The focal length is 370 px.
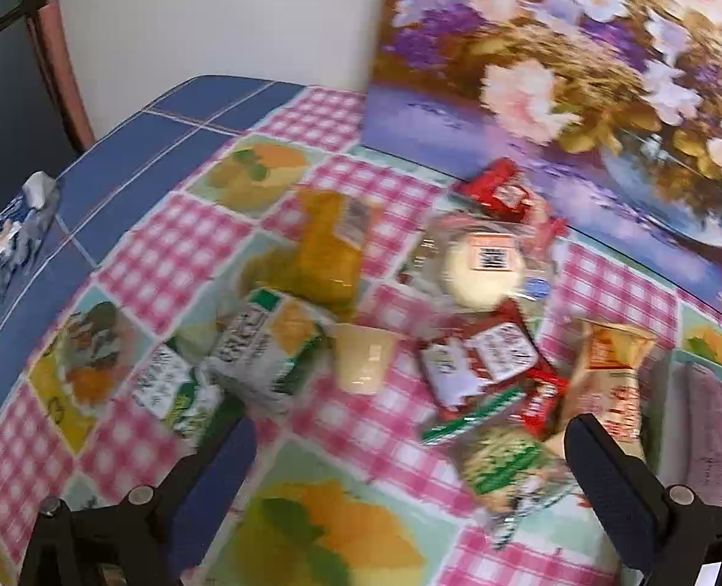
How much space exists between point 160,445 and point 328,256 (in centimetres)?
17.1

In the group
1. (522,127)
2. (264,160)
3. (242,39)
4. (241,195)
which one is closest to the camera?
(522,127)

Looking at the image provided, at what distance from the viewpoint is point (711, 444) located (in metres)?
0.146

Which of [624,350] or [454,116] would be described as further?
[454,116]

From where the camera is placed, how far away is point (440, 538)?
170 millimetres

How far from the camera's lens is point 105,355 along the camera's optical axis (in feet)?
0.812

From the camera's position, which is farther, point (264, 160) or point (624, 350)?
point (264, 160)

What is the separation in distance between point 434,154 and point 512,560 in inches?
13.35

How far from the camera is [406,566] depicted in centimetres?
16.2

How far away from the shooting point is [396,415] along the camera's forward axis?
0.216 m

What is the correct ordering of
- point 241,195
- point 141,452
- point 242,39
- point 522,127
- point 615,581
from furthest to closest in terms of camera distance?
point 242,39, point 241,195, point 522,127, point 141,452, point 615,581

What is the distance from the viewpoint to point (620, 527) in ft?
0.188

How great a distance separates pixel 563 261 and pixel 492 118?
140 mm

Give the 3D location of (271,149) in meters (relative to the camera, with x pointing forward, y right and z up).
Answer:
(0.383, -0.102, 0.158)

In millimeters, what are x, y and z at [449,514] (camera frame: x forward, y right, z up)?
(178, 47, -125)

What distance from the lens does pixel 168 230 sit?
0.321 metres

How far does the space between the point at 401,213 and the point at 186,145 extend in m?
0.303

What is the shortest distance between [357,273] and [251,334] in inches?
3.15

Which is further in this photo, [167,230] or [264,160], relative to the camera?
[264,160]

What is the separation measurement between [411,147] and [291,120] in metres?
0.171

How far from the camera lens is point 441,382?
202mm

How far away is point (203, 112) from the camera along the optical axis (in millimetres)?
463

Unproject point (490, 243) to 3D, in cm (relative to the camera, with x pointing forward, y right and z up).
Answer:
(23.1, 8.4, 3.3)
